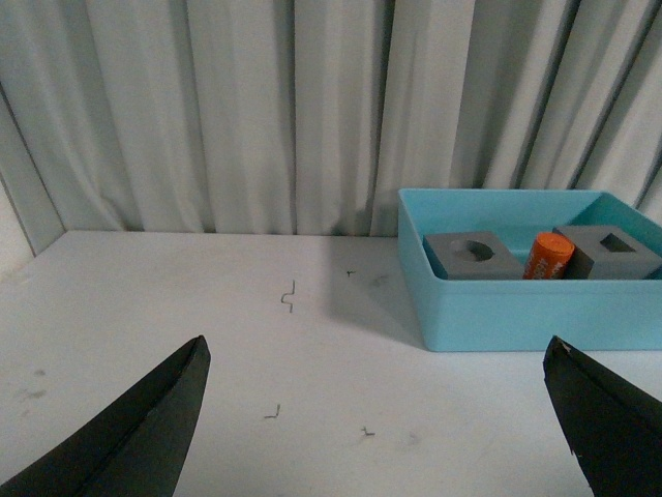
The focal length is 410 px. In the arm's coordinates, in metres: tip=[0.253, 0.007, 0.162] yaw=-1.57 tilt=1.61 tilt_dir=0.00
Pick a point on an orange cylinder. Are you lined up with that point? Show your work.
Orange cylinder: pixel (552, 249)
Where the gripper would land if lowered vertically: below the image
Error right in the image ≈ 0.255 m
Error up in the image ≈ 0.341 m
Image right, in the arm's axes = (cos(yaw), sin(yaw)) = (cos(-1.57), sin(-1.57)) = (0.001, -1.000)
Image up, in the arm's axes = (-sin(yaw), cos(yaw)) = (1.000, 0.001)
Move = error right × image right + error up × image up = 0.255 × (0.001, -1.000) + 0.341 × (1.000, 0.001) = (0.341, -0.255) m
Target = tip + move = (0.253, 0.007) + (0.341, -0.255) = (0.594, -0.248) m
Length of the move = √(0.341² + (-0.255)²) = 0.426 m
Lined up (within 0.02 m)? 0.426 ≥ 0.02, so no
